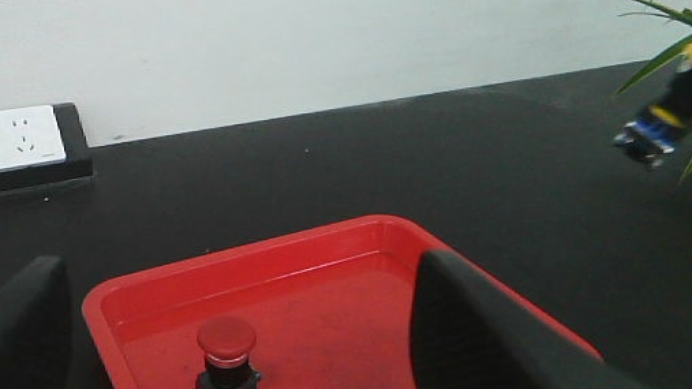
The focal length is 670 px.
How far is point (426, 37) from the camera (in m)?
1.108
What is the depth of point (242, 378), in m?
0.441
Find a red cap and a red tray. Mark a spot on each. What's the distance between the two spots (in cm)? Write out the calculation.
Red cap: pixel (225, 337), depth ≈ 43.4 cm
Red tray: pixel (322, 292), depth ≈ 61.0 cm
Difference across the image ≈ 8.3 cm
Depth difference = 61.0 - 43.4 = 17.6 cm
Distance = √(difference across the image² + depth difference²) = √(8.3² + 17.6²) = 19.5 cm
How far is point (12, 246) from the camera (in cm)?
68.1
